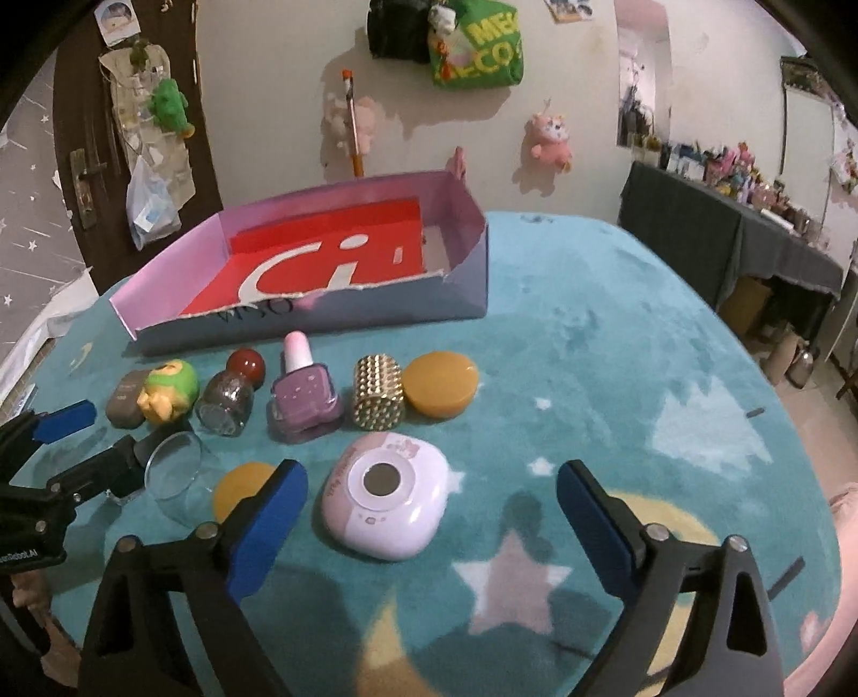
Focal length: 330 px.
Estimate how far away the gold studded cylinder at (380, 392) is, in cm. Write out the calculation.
Physical size ≈ 2.3 cm
Edges: (354, 392), (403, 392)
Size in pixels = 403 - 354 = 49 px
Depth = focal length · physical size / size in pixels = 330 · 2.3 / 49 = 15.5 cm
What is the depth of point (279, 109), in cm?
89.8
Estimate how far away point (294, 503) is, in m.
0.099
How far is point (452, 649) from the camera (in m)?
0.085
